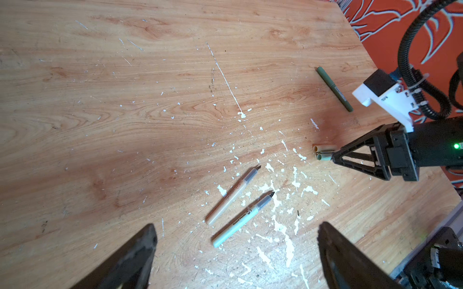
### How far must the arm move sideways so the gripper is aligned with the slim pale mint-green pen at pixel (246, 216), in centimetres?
2.0 cm right.

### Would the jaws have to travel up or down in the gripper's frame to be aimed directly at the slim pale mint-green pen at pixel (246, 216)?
Down.

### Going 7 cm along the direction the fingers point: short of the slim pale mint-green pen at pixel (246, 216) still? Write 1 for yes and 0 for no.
1

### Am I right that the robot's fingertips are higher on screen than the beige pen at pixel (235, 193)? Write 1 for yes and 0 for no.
0.

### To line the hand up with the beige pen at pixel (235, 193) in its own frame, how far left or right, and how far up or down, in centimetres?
0.3 cm right; 10.0 cm down.

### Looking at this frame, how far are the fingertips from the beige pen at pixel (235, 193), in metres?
About 0.166 m.

